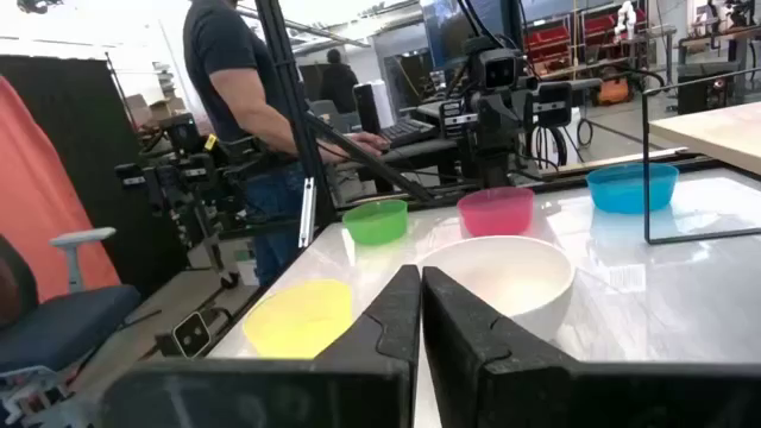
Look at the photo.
To reach the white bowl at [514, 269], the hand has to go right.
Measured along the approach axis, the fingertips are short of the white bowl by 11 inches.
